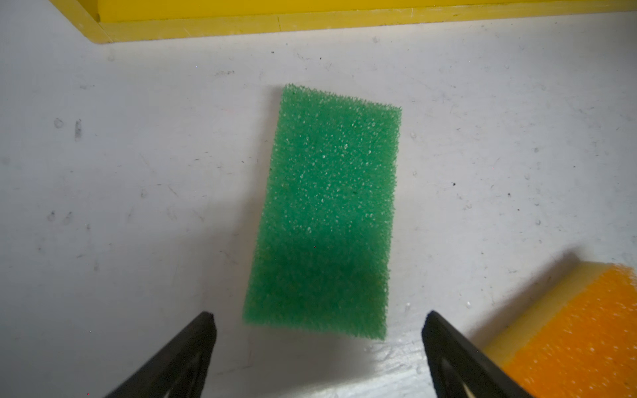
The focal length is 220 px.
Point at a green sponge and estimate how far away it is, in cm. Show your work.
Position in the image: (317, 285)
Opposite edges: (264, 203), (392, 218)
Span in the image = sqrt((392 - 264)**2 + (218 - 203)**2) = 129 px
Physical span ~ 6.8 cm
Distance from the camera = focal length * physical span / span in the image = 220 * 6.8 / 129 = 11.6 cm
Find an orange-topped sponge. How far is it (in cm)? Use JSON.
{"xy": [567, 350], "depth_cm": 11.6}
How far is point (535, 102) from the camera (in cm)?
16.3
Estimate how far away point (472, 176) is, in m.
0.146
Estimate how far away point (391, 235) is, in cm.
13.4
